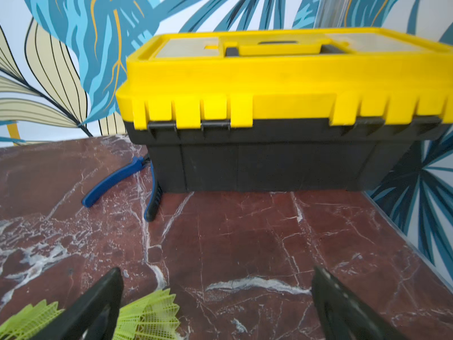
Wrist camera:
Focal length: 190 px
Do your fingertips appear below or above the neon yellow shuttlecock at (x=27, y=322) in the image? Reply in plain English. The fingertips appear above the neon yellow shuttlecock at (x=27, y=322) in the image.
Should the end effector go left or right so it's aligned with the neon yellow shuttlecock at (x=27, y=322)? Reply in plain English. Confirmed: left.
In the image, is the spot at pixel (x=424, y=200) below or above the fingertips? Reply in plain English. In the image, the spot at pixel (x=424, y=200) is above the fingertips.
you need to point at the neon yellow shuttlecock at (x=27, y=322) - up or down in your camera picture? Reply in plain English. Down, in the image.
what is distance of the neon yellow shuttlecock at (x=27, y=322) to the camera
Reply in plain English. Close to 6.3 in.
